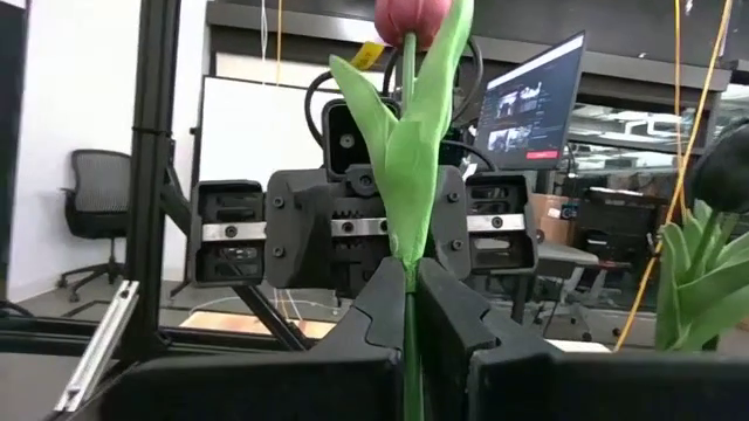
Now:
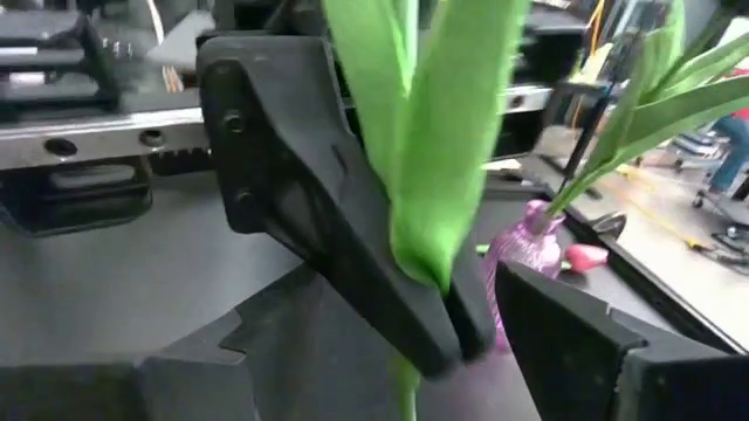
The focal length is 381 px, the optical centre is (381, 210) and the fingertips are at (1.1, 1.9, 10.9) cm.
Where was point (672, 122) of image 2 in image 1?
[722, 297]
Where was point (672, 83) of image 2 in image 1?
[717, 264]
